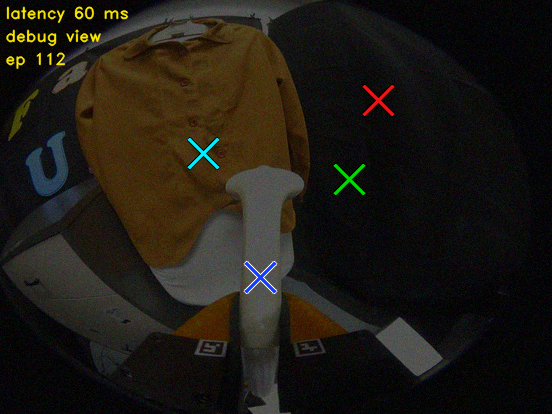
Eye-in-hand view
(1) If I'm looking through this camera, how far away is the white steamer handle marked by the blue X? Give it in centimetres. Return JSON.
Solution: {"value_cm": 12.0}
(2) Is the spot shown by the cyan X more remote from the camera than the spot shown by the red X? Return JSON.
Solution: {"value": false}
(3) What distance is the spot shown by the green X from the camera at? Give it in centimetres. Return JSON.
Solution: {"value_cm": 66.9}
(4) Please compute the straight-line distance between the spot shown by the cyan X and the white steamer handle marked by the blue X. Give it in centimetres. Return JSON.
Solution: {"value_cm": 26.8}
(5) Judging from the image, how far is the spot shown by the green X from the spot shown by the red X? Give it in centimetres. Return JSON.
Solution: {"value_cm": 35.9}
